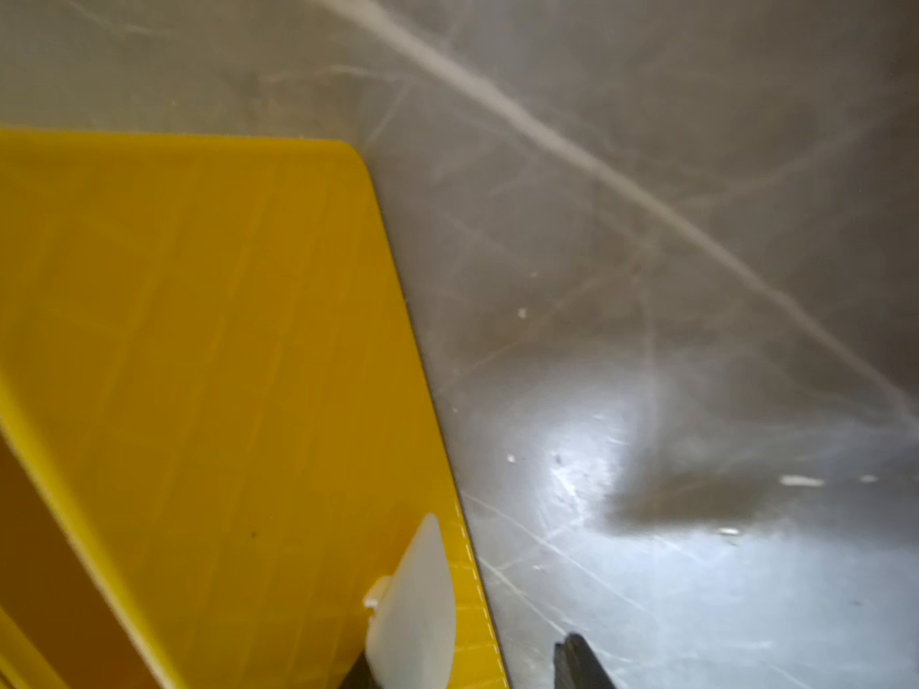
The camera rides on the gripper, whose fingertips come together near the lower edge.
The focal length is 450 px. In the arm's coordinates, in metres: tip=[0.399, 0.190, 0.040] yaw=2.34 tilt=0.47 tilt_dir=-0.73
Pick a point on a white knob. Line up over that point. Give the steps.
White knob: pixel (412, 622)
Where the gripper would land: (521, 550)
Offset right in the picture ≈ -0.012 m
Offset up in the picture ≈ 0.006 m (measured parallel to the ground, though from here the point appears below the landing spot)
Picture right, in the arm's axes = (cos(yaw), sin(yaw)) = (cos(2.34), sin(2.34)) = (-0.696, 0.718)
Picture up, in the arm's axes = (-sin(yaw), cos(yaw)) = (-0.718, -0.696)
Move = offset right · picture right + offset up · picture up = -0.012 · (-0.696, 0.718) + 0.006 · (-0.718, -0.696) = (0.004, -0.013) m
Goal = tip + move = (0.399, 0.190) + (0.004, -0.013) = (0.403, 0.177) m
Distance to move = √(0.004² + (-0.013)²) = 0.014 m
Lined up to begin with (within 0.02 m)? 0.014 < 0.02, so yes
